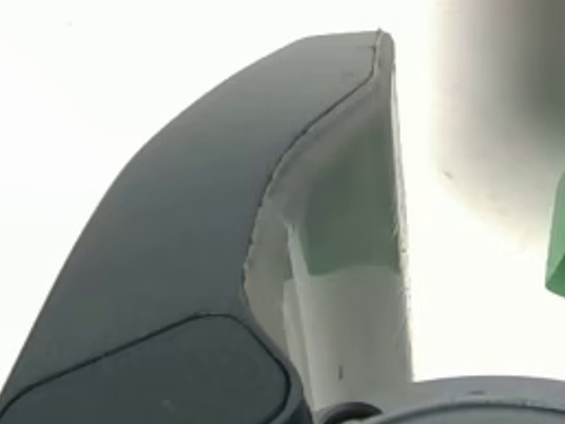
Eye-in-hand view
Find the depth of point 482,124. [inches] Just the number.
8.5
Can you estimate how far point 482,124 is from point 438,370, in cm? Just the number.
9.8
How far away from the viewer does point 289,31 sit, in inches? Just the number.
8.6
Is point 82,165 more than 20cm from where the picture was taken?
yes
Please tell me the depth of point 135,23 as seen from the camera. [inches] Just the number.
9.2
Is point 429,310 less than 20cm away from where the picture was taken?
no
